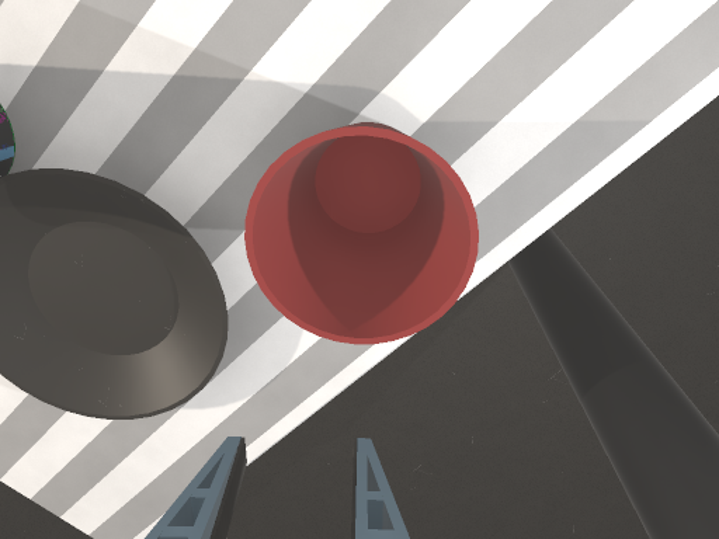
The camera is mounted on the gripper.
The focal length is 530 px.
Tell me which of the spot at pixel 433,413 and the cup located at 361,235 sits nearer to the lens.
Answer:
the cup located at 361,235
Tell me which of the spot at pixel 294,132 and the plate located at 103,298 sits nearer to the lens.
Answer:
the spot at pixel 294,132
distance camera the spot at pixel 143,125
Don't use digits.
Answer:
twenty-seven centimetres
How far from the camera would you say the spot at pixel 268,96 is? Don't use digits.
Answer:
twenty-six centimetres
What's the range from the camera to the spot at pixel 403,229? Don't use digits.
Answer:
twenty-seven centimetres
